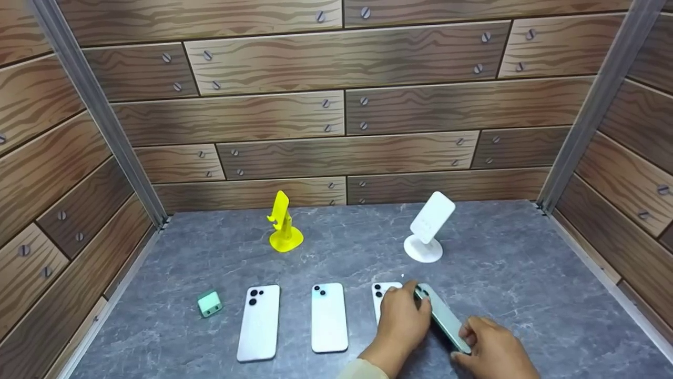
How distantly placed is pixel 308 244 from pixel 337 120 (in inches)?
13.29

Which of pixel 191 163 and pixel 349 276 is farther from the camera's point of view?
pixel 191 163

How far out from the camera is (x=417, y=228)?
0.701 m

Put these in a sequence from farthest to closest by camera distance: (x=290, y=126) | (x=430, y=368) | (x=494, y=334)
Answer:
(x=290, y=126)
(x=430, y=368)
(x=494, y=334)

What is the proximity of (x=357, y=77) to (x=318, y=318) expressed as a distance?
21.27 inches

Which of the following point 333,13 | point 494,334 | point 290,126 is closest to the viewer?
point 494,334

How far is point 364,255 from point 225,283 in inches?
13.70

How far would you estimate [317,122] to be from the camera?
73.4cm

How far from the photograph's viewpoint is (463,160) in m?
0.799

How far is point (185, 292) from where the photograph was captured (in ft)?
2.209

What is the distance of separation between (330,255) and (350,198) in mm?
213

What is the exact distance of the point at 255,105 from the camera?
712 millimetres

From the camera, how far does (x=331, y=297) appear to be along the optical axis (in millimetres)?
632

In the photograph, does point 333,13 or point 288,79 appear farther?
point 288,79

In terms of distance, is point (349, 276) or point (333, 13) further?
point (349, 276)

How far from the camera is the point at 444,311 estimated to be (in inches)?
22.64

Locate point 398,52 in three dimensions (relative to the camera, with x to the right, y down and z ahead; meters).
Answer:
(0.161, -0.291, 0.634)

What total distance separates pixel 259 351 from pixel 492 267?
1.812 feet

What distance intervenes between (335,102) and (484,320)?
1.783 ft

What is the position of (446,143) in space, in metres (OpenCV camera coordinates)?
(0.325, -0.106, 0.772)

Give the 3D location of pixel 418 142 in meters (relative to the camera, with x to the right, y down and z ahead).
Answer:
(0.253, -0.111, 0.775)

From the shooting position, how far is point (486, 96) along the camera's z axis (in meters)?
0.697

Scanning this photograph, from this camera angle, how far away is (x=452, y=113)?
0.721 m
